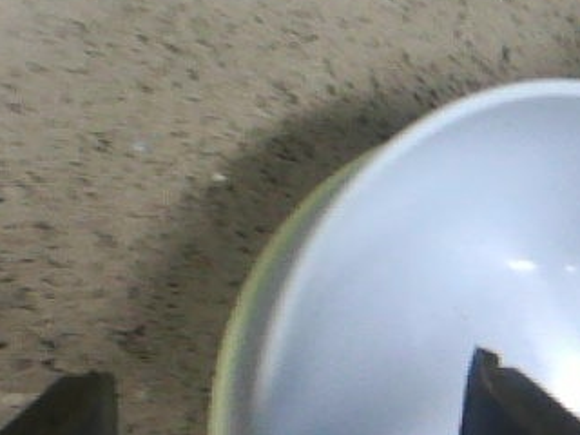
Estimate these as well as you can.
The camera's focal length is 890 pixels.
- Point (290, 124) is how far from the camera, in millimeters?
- 235 millimeters.
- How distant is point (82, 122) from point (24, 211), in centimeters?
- 2.7 centimeters.
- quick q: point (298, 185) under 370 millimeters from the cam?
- Yes.
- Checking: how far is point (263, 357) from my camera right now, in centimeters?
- 15.0 centimeters.
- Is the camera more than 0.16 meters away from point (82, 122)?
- Yes.
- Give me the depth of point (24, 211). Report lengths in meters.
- 0.217 meters.
